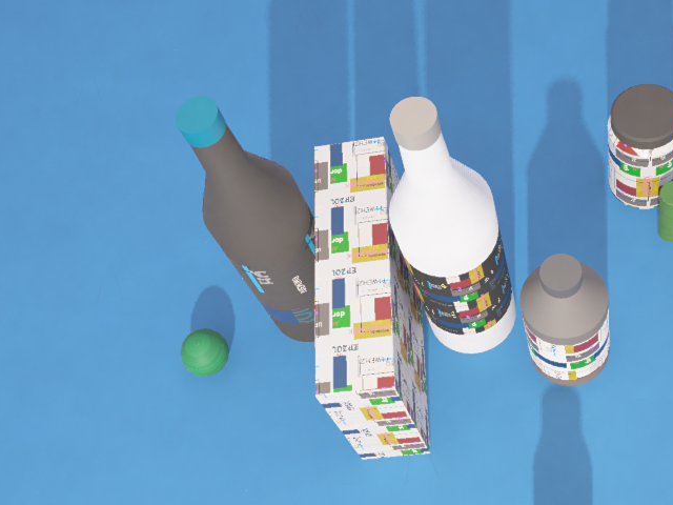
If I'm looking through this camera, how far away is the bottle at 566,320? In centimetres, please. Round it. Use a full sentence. The bottle at 566,320 sits 76 cm from the camera.
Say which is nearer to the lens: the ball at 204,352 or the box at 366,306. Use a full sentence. Of the two, the ball at 204,352 and the box at 366,306, the one nearest the camera is the box.
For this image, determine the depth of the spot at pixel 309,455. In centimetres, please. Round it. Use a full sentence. From the viewpoint of this photo, the spot at pixel 309,455 is 88 cm away.
